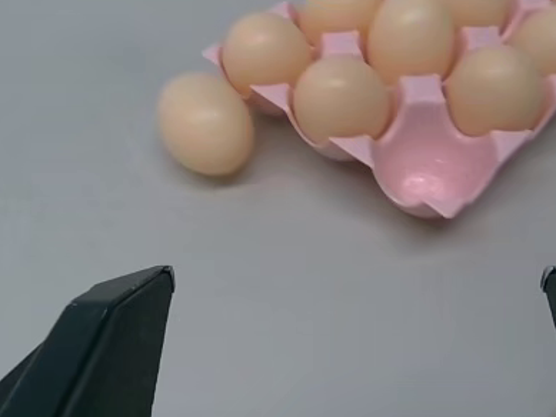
- Need depth of the spot at pixel (476, 17) from the camera. (in cm) Reply in plain English.
- The camera is separated from the spot at pixel (476, 17) by 26.0 cm.
- What is the depth value of the spot at pixel (352, 119)? (in cm) Reply in plain English.
- The spot at pixel (352, 119) sits 22.0 cm from the camera.
- depth from camera for the spot at pixel (368, 172)
(in cm) Reply in plain English.
- The z-distance from the camera to the spot at pixel (368, 172) is 24.9 cm.
- Distance of the spot at pixel (27, 189) from the lens? (in cm) Reply in plain English.
- The image puts the spot at pixel (27, 189) at a depth of 24.4 cm.
